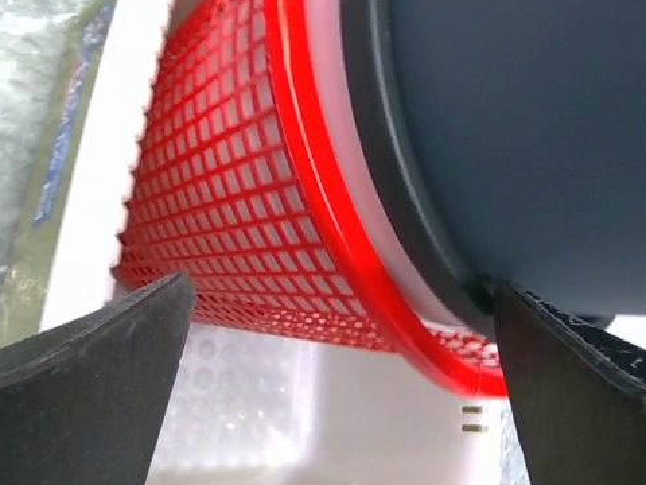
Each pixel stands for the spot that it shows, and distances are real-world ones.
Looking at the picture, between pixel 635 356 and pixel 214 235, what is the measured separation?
5.94 inches

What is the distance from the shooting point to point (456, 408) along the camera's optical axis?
0.35 metres

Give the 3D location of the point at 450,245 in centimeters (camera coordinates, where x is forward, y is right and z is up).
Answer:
(13.8, 3.4, -0.1)

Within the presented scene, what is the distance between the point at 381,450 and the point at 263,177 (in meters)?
0.28

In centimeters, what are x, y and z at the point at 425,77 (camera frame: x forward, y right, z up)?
(12.2, 2.4, 3.9)

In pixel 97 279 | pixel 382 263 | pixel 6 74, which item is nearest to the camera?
pixel 382 263

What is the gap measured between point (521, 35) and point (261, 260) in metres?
0.11

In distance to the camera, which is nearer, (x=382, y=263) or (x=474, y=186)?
(x=474, y=186)

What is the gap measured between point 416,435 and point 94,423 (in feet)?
0.98

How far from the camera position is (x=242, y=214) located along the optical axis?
0.594 feet

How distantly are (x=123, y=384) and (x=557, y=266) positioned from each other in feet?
0.34

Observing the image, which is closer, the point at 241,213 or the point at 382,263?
the point at 382,263

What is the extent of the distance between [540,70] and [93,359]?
10.5cm

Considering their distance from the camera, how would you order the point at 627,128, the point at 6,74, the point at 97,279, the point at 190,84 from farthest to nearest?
the point at 6,74 → the point at 190,84 → the point at 97,279 → the point at 627,128

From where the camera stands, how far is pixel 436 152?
0.13 meters

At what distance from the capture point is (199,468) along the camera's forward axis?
1.268 ft

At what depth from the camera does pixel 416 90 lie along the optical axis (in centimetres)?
12.4

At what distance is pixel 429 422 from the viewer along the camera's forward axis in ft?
1.19

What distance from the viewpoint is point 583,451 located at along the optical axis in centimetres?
8.6

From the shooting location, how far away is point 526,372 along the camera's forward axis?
0.376ft

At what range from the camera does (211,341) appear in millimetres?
403

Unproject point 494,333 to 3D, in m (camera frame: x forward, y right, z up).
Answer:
(0.146, 0.048, -0.026)

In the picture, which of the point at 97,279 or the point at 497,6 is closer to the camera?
the point at 497,6
